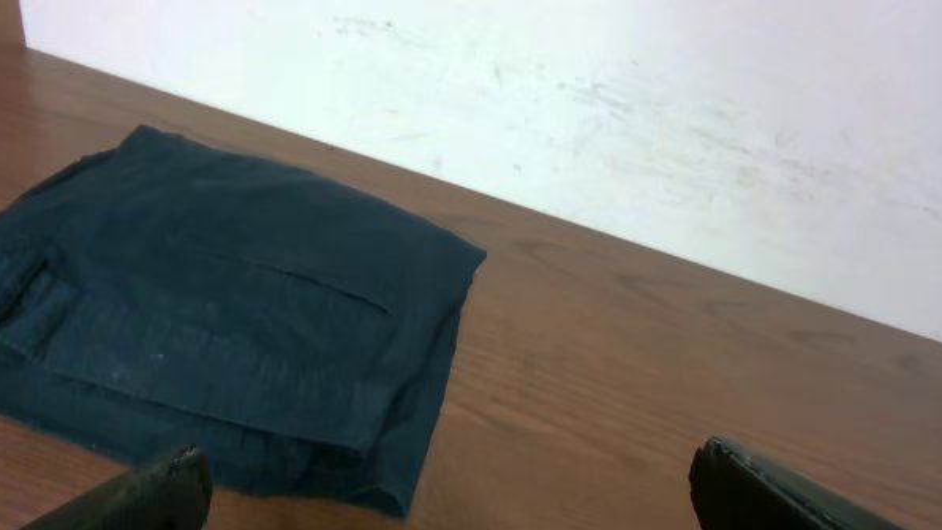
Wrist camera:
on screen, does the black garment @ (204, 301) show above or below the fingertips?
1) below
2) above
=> 2
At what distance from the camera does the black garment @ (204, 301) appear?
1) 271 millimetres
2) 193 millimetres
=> 1
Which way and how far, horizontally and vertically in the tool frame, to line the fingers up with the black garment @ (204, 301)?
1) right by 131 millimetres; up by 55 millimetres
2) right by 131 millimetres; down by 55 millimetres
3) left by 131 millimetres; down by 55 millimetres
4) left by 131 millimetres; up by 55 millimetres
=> 3
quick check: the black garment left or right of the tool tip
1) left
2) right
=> 1
